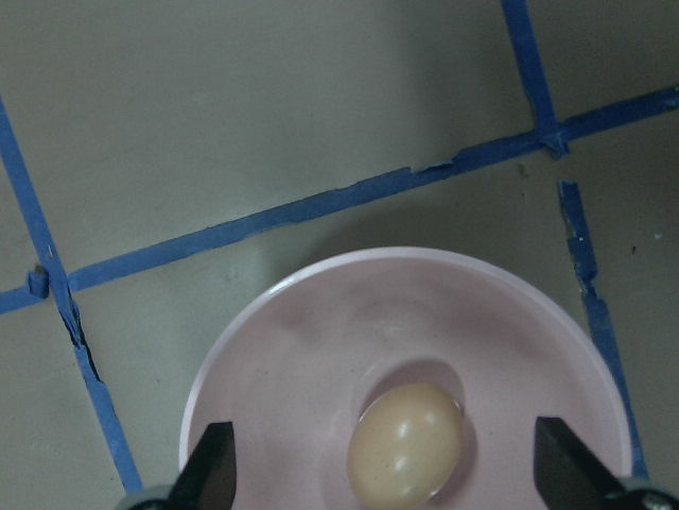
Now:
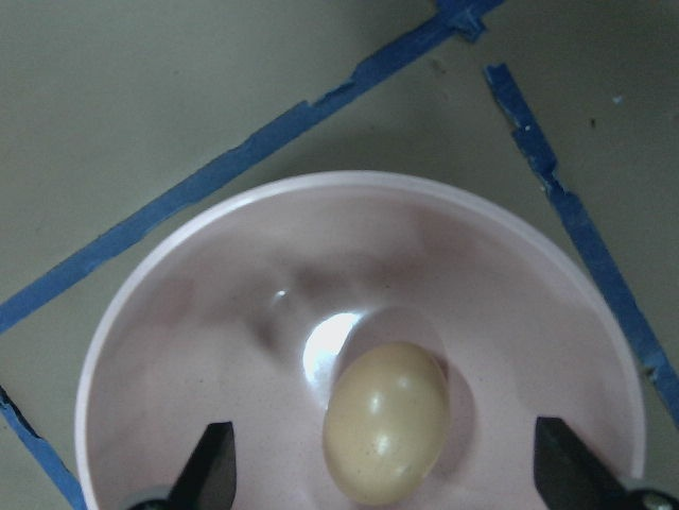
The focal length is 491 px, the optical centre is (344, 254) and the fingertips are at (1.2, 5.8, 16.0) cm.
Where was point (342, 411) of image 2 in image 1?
[374, 426]
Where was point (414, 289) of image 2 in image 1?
[455, 345]
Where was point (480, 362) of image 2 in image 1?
[493, 418]
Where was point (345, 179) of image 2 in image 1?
[435, 255]
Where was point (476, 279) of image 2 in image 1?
[513, 352]
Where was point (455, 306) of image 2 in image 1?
[486, 368]
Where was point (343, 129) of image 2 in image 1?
[433, 198]
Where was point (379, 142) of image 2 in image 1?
[459, 217]
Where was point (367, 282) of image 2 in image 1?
[418, 329]
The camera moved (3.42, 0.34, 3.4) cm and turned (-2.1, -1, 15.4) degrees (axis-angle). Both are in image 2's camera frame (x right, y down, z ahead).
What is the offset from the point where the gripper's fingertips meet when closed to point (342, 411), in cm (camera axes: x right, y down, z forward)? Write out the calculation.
In image 1: (374, 426)
Lens distortion: small
Without the rotation = (374, 426) rotated by (2.1, 1, -15.4) degrees = (424, 392)
Parallax in x = 424 - 342 = 82 px
Pixels from centre = 424 - 344 = 80 px
Depth = (focal length * move right - pixels from centre * move ahead) / parallax = (491 * 3.42 - 80 * 3.4) / 82 = (1679.22 - 272) / 82 = 1407.22 / 82 = 17.2 cm
Right of the camera = (x - centre x) * depth / focal length = (342 - 344) * 17.2 / 491 = -0.1 cm
Down from the camera = (y - centre y) * depth / focal length = (411 - 254) * 17.2 / 491 = 5.5 cm
Offset = (right, down, depth) - fingertips = (-0.1, 5.5, 17.2) - (1.2, 5.8, 16.0) = (-1.3, -0.3, 1.2) cm
Between the fingers? maybe
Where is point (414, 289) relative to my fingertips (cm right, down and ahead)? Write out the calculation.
In image 1: (455, 345)
Lens distortion: small
Without the rotation = (455, 345) rotated by (2.1, 1, -15.4) degrees = (481, 293)
Parallax in x = 481 - 414 = 67 px
Pixels from centre = 481 - 344 = 137 px
Depth = (focal length * move right - pixels from centre * move ahead) / parallax = (491 * 3.42 - 137 * 3.4) / 67 = (1679.22 - 465.8) / 67 = 1213.42 / 67 = 18.1 cm
Right of the camera = (x - centre x) * depth / focal length = (414 - 344) * 18.1 / 491 = 2.6 cm
Down from the camera = (y - centre y) * depth / focal length = (289 - 254) * 18.1 / 491 = 1.3 cm
Offset = (right, down, depth) - fingertips = (2.6, 1.3, 18.1) - (1.2, 5.8, 16.0) = (1.4, -4.5, 2.1) cm
Between the fingers? no
